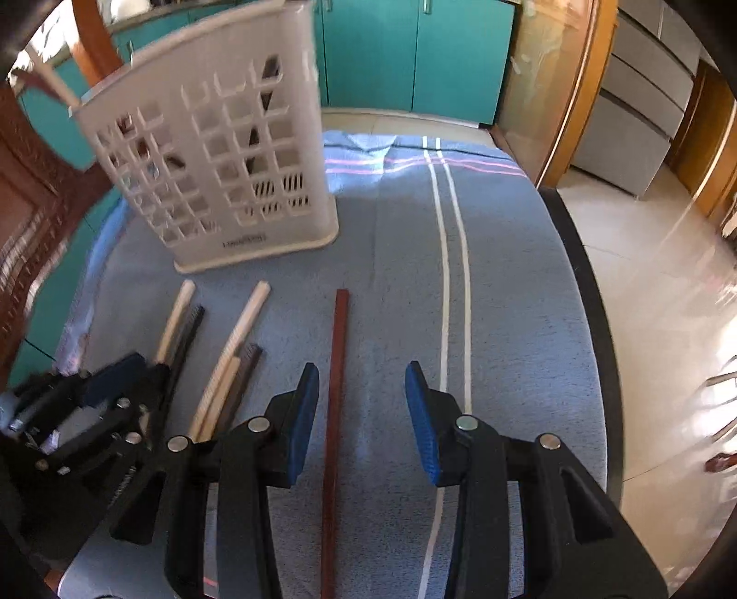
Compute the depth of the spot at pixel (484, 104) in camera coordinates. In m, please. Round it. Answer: 1.06 meters
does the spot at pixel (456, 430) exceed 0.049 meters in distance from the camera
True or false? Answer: true
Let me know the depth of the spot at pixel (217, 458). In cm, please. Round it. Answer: 7 centimeters
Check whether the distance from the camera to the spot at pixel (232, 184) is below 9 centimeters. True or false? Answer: false
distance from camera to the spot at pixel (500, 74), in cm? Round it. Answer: 90 centimeters
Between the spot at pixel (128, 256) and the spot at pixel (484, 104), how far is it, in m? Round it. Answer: 1.51 meters
